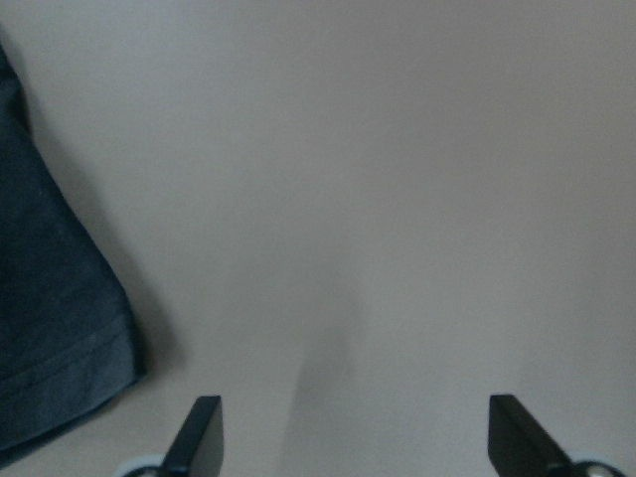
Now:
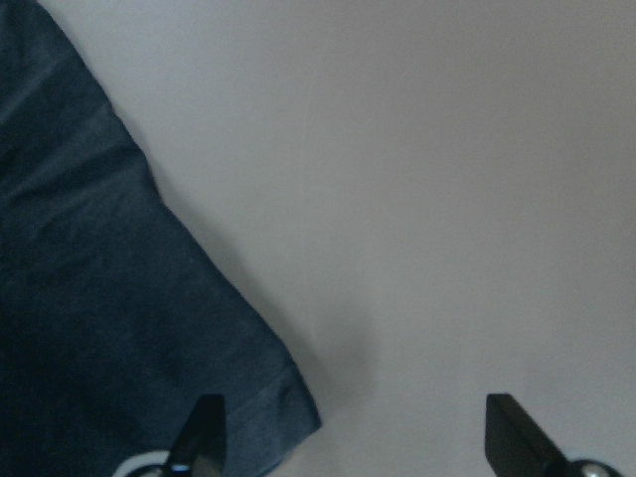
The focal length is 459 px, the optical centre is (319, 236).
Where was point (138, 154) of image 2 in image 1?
[10, 77]
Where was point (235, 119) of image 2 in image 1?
[123, 60]
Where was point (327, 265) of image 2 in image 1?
[192, 222]
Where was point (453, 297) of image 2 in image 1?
[315, 271]
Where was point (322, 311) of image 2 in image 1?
[178, 266]
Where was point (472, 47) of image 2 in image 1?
[383, 28]
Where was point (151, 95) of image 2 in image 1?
[39, 21]
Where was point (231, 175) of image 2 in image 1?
[108, 115]
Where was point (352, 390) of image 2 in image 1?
[194, 348]
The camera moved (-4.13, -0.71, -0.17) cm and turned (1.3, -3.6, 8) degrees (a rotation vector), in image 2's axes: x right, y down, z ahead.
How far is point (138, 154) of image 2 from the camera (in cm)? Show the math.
Match in image 1: (10, 77)
Lens distortion: small
Corrected for the turn = (10, 77) rotated by (-1.3, 3.6, -8) degrees = (35, 135)
Shift in x = 35 - 138 = -103 px
Pixels from centre = 35 - 319 = -284 px
Depth = (focal length * move right - pixels from centre * move ahead) / shift = (459 * (-4.13) - (-284) * (-0.17)) / (-103) = (-1895.67 - 48.28) / (-103) = -1943.95 / (-103) = 18.9 cm
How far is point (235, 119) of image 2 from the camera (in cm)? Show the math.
Match in image 1: (123, 60)
Lens distortion: small
Corrected for the turn = (123, 60) rotated by (-1.3, 3.6, -8) degrees = (137, 102)
Shift in x = 137 - 235 = -98 px
Pixels from centre = 137 - 319 = -182 px
Depth = (focal length * move right - pixels from centre * move ahead) / shift = (459 * (-4.13) - (-182) * (-0.17)) / (-98) = (-1895.67 - 30.94) / (-98) = -1926.61 / (-98) = 19.7 cm
